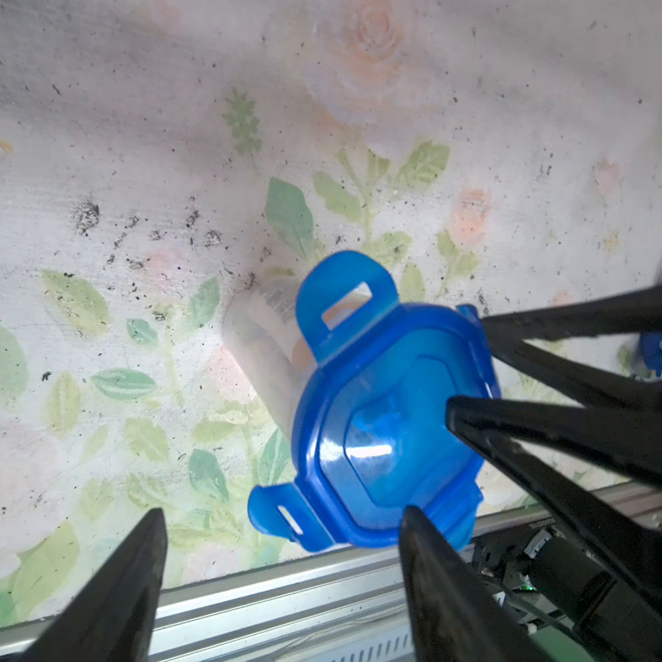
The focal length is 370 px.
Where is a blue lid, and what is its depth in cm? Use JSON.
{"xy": [378, 456], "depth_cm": 13.5}
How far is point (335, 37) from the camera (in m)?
0.240
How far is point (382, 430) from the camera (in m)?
0.133
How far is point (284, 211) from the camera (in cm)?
24.9
